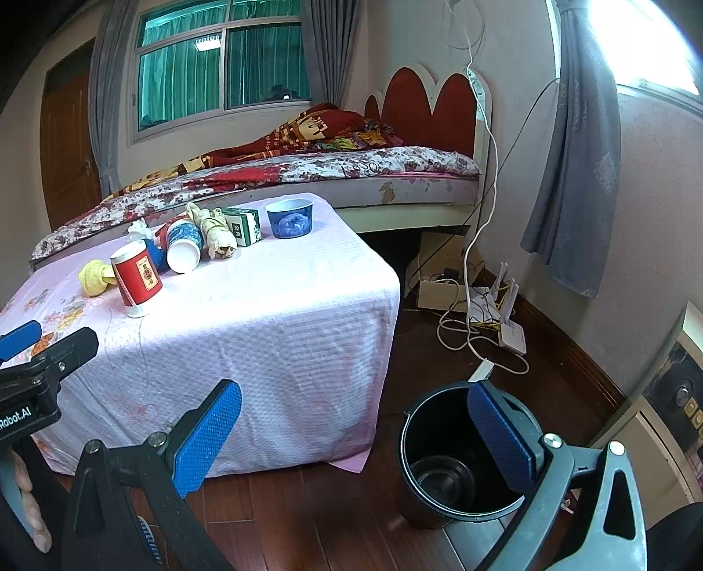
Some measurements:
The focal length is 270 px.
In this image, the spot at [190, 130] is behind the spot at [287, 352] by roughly 48.1 inches.
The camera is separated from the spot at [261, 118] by 67.2 inches.
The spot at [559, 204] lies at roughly 21.8 inches from the camera.
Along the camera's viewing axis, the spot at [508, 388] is 26.9 inches out.
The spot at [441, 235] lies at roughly 43.4 inches from the camera.
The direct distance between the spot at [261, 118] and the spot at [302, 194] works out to 65.2 inches.
